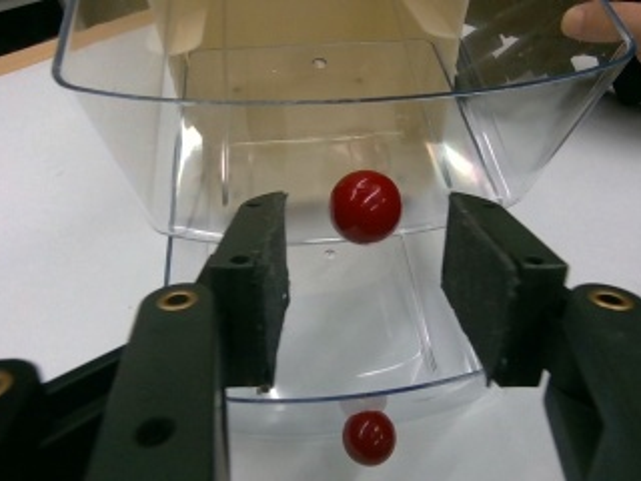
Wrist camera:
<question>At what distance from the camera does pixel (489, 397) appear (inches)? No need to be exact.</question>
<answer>7 inches</answer>
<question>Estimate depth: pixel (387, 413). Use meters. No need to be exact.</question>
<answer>0.18 meters</answer>
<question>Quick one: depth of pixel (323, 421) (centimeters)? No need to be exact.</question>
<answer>18 centimeters</answer>
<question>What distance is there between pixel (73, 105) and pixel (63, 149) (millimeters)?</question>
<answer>62 millimeters</answer>
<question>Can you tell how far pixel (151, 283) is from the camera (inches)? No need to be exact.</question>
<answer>9 inches</answer>
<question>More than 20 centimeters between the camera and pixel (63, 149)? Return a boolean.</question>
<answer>true</answer>
